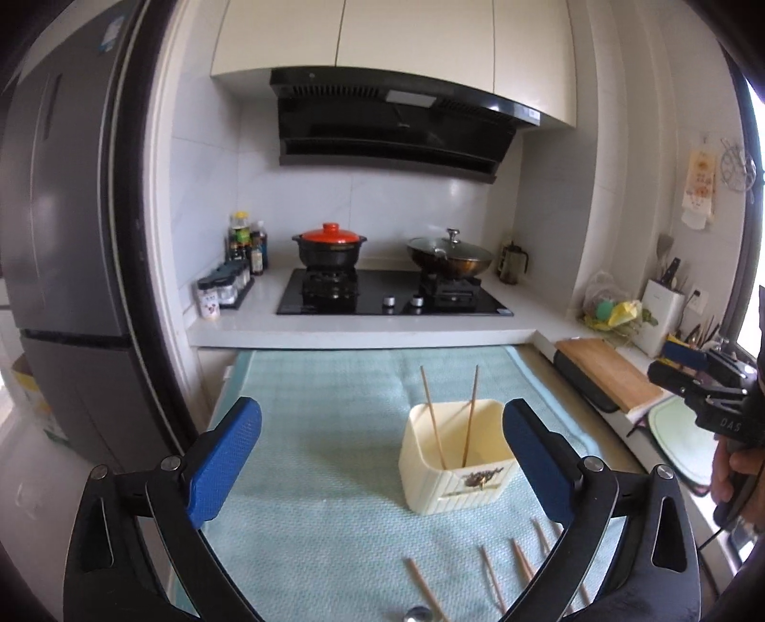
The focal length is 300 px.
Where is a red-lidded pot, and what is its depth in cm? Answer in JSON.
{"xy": [330, 247], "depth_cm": 89.2}
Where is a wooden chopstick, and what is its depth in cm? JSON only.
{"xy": [466, 450], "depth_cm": 43.6}
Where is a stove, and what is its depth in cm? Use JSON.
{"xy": [314, 292], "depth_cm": 93.7}
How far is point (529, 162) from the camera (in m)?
1.121
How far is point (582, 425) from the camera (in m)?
0.546
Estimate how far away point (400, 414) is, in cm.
58.6
